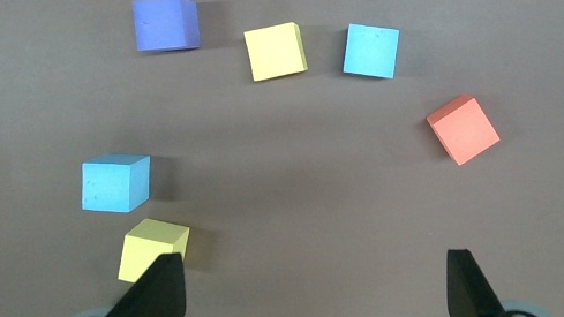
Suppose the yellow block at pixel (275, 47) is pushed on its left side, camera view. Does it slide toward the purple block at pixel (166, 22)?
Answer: no
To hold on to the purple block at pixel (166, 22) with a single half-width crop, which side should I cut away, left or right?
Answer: right
